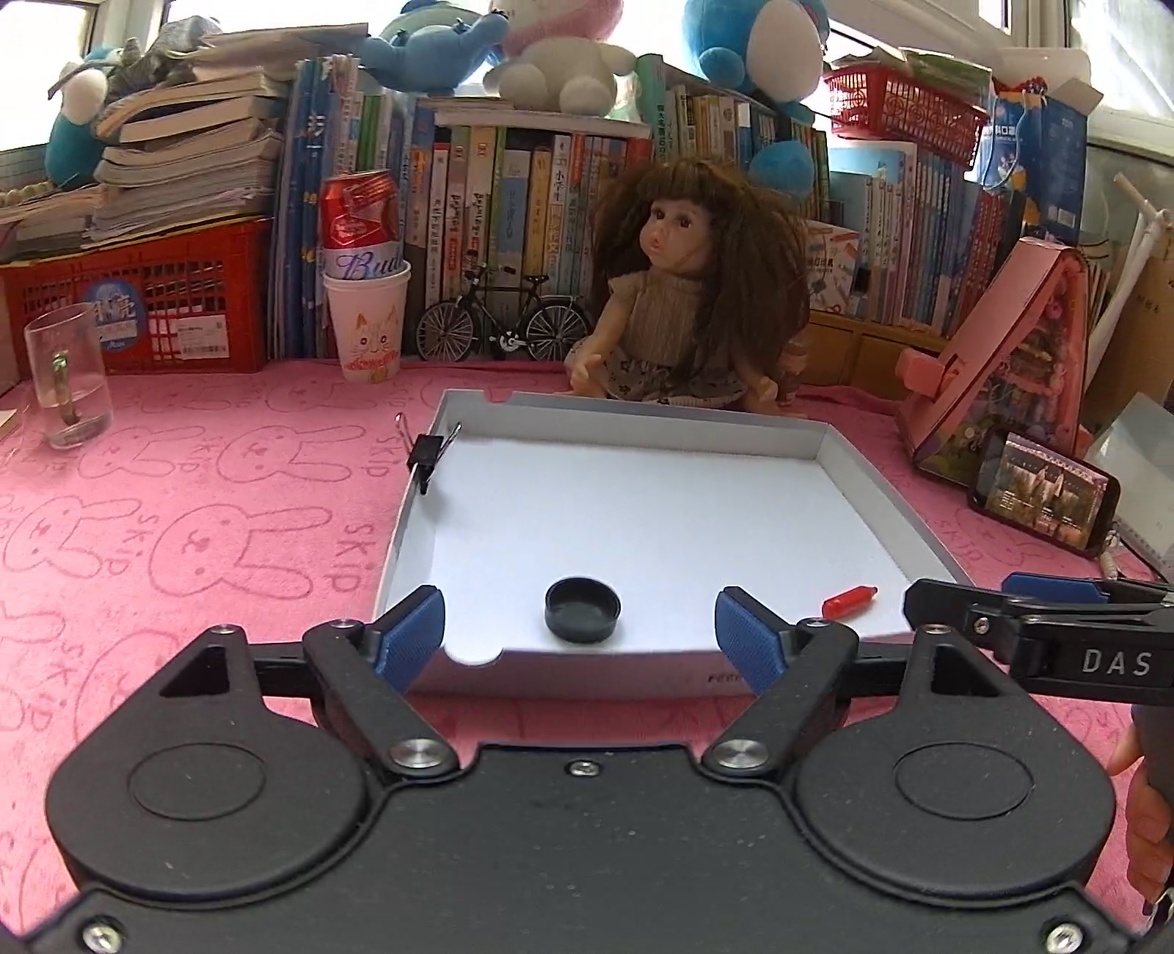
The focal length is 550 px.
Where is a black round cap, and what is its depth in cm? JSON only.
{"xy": [582, 609], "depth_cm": 23.8}
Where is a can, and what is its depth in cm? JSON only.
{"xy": [359, 223], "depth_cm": 37.3}
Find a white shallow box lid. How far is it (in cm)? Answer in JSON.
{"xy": [851, 458], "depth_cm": 37.5}
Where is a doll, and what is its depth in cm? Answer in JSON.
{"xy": [682, 293], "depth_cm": 43.8}
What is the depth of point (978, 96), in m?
0.396
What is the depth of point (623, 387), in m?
0.474
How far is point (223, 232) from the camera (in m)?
0.377
